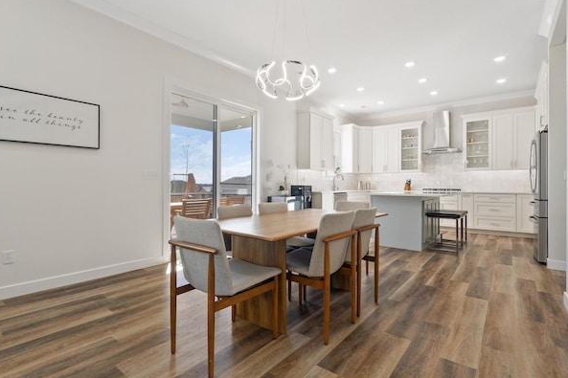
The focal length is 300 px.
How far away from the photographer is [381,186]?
775 cm

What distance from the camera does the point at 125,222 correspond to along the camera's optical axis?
10.9 feet

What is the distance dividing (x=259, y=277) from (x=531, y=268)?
140 inches

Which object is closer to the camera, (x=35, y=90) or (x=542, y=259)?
(x=35, y=90)

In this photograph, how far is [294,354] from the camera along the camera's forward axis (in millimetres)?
1775

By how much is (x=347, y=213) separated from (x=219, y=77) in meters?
3.24

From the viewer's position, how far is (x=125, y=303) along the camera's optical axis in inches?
97.9

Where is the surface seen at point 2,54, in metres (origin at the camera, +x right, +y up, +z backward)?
(-2.39, 1.15, -2.50)

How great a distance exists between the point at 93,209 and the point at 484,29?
15.9ft

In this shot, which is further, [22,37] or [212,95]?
[212,95]

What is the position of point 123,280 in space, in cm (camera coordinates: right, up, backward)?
(-164, -94, -304)

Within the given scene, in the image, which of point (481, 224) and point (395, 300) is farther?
point (481, 224)

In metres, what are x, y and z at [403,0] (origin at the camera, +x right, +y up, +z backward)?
(1.20, 1.89, -3.00)

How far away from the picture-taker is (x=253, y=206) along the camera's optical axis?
16.7 feet

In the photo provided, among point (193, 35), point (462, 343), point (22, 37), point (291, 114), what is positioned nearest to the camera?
point (462, 343)

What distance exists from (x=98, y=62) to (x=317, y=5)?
92.4 inches

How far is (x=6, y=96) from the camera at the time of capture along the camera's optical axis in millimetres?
2511

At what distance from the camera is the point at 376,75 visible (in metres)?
5.04

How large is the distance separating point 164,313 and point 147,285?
73cm

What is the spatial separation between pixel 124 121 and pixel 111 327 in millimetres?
2193

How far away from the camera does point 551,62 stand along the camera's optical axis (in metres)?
3.42

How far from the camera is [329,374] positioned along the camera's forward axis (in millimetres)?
1595

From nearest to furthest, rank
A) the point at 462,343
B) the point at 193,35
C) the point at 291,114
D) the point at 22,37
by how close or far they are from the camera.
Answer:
the point at 462,343 → the point at 22,37 → the point at 193,35 → the point at 291,114
